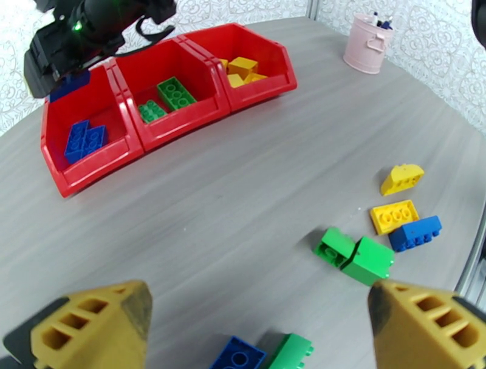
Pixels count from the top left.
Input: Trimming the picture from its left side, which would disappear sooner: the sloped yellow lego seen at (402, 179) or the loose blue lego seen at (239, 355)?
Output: the loose blue lego
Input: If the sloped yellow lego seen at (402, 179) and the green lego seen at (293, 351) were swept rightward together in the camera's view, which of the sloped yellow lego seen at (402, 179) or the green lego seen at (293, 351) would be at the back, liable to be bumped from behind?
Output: the green lego
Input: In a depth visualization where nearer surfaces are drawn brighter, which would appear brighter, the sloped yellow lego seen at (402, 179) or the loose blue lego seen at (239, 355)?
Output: the loose blue lego
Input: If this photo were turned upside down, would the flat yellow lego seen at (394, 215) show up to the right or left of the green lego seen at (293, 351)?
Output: left
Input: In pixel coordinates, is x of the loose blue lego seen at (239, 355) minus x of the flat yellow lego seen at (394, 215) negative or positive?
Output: negative
